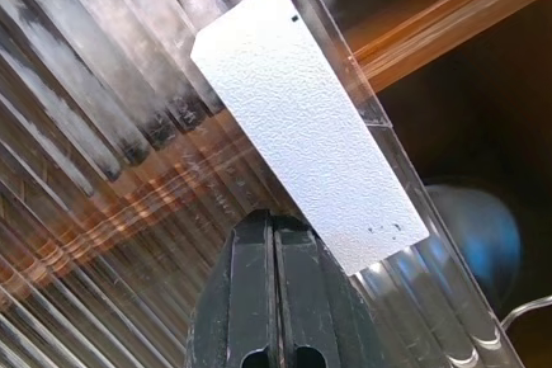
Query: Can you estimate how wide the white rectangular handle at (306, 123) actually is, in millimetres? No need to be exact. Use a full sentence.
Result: From the image, the width of the white rectangular handle at (306, 123) is estimated at 19 mm.
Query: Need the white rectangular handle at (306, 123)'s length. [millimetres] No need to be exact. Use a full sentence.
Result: The longest visible dimension of the white rectangular handle at (306, 123) is 60 mm.
